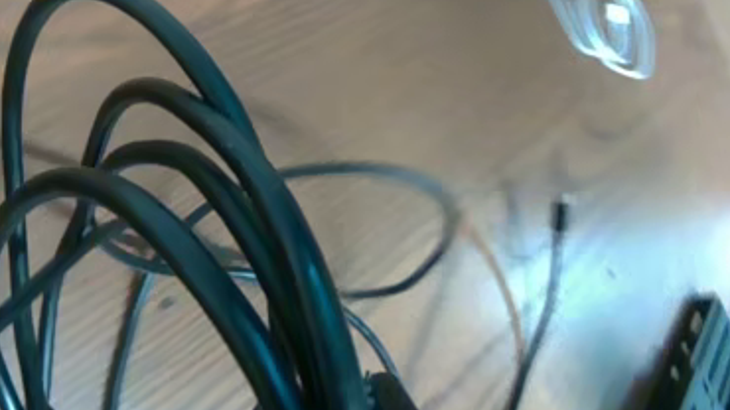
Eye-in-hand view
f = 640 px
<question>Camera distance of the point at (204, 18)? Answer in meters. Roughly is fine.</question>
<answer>0.31 meters</answer>
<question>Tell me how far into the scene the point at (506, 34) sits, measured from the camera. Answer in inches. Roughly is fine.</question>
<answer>20 inches</answer>
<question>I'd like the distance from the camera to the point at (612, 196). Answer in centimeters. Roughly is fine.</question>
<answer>56 centimeters</answer>
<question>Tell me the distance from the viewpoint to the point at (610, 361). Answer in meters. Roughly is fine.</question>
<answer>0.51 meters</answer>
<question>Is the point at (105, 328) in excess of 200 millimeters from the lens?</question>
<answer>yes</answer>
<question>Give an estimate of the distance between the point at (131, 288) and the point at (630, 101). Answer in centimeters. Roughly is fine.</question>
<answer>52 centimeters</answer>
